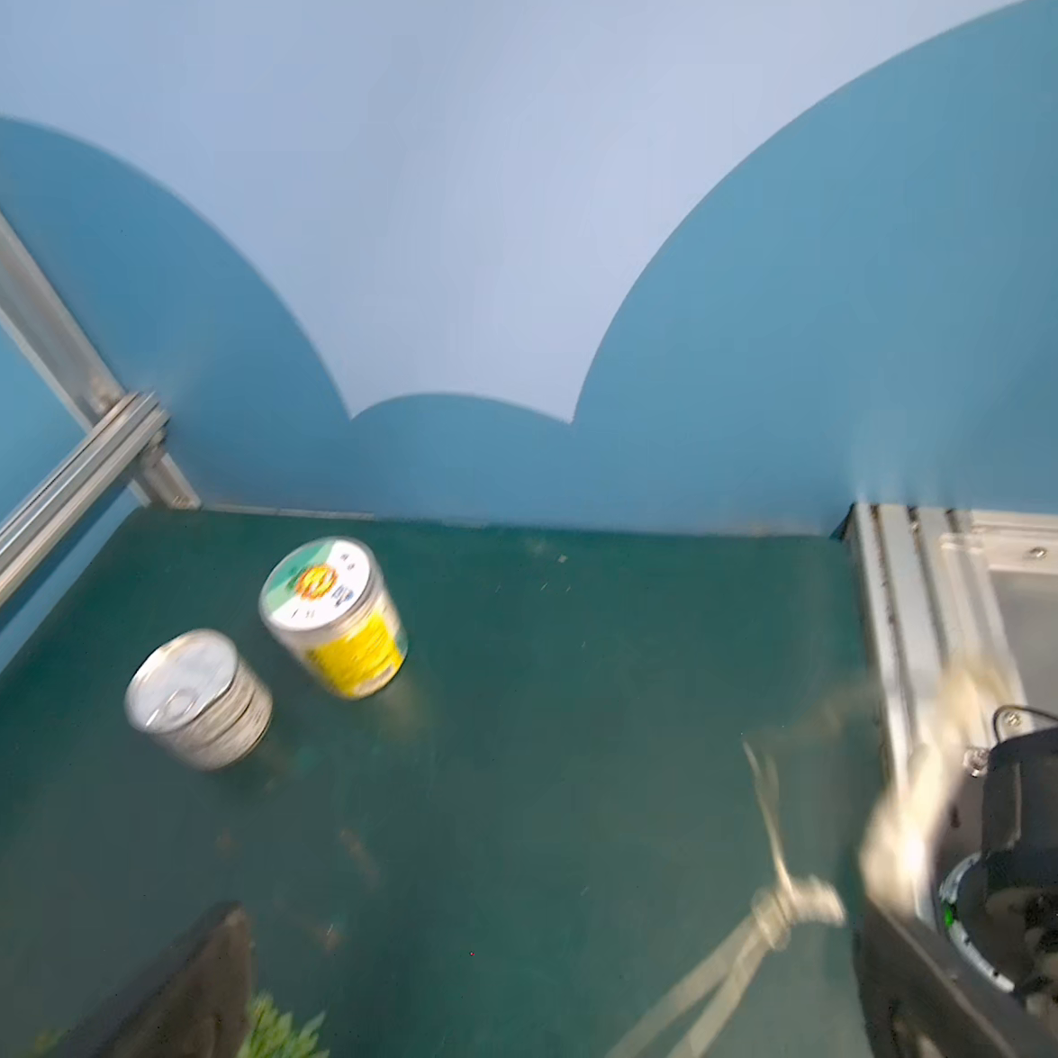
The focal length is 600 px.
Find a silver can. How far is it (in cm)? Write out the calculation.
Location: (197, 700)
Opposite edges: (148, 657), (257, 742)
Size in the image = √((257 - 148)² + (742 - 657)²) = 138 px
Real size ≈ 9.4 cm
Distance = focal length × real size / size in the image = 600 × 9.4 / 138 = 40.9 cm
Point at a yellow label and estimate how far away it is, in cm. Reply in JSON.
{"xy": [354, 662], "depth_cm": 43.8}
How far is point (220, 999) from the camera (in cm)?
8.4
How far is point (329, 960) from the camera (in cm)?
35.5
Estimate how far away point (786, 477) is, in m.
0.51
